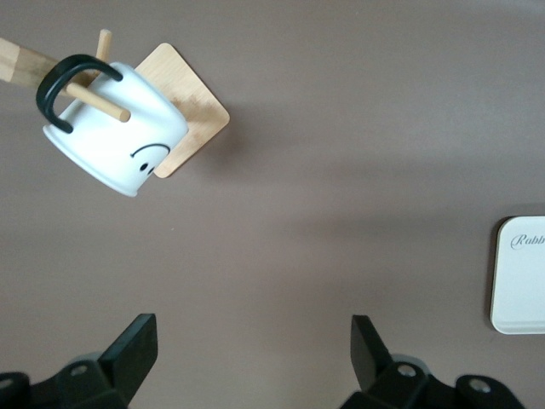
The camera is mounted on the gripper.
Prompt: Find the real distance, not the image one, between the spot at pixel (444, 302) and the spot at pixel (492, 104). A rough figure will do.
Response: 0.35 meters

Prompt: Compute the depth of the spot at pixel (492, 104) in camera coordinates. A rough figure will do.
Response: 0.54 meters

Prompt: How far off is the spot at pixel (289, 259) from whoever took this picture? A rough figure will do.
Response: 0.59 meters

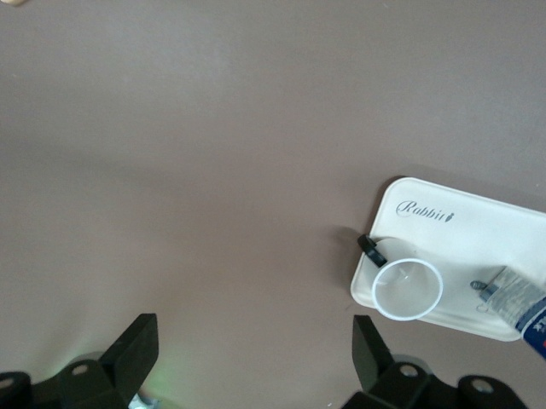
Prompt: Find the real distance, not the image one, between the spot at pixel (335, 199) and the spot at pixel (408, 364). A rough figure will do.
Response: 0.41 meters

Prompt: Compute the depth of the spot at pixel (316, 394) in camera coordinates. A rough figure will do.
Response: 0.61 meters

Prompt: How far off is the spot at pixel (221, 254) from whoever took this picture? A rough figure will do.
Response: 0.54 meters

